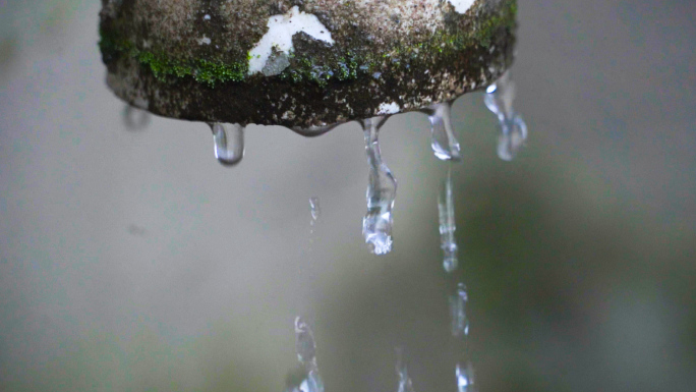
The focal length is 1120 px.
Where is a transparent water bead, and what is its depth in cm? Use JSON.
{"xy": [378, 192], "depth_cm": 19.7}
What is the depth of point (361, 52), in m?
0.170
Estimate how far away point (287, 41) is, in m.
0.169
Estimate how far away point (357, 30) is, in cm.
16.9
